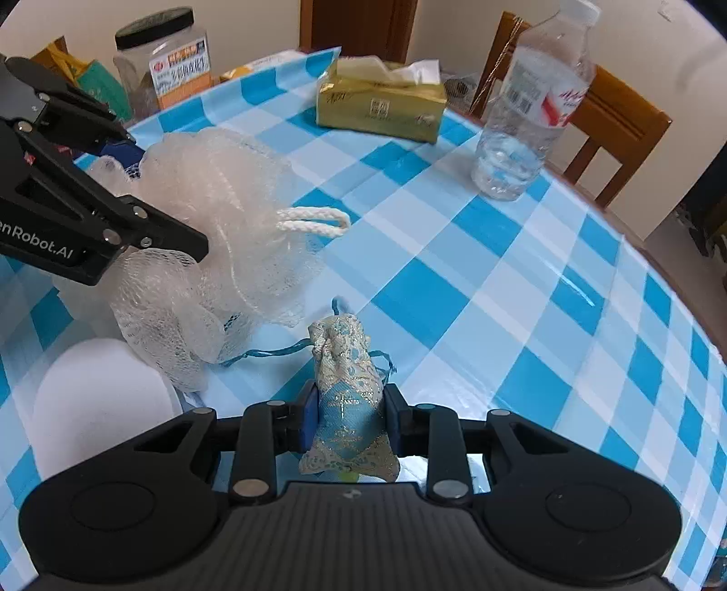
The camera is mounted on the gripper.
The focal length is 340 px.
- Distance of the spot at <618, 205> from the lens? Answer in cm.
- I'd say 138.2 cm.
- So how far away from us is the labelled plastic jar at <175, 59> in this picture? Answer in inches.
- 9.6 in from the camera.
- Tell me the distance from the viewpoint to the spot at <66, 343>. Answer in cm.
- 20.1 cm or so.
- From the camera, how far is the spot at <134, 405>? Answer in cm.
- It's about 12.7 cm away.
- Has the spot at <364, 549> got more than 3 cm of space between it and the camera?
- yep
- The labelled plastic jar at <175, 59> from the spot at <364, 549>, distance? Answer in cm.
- They're about 41.1 cm apart.
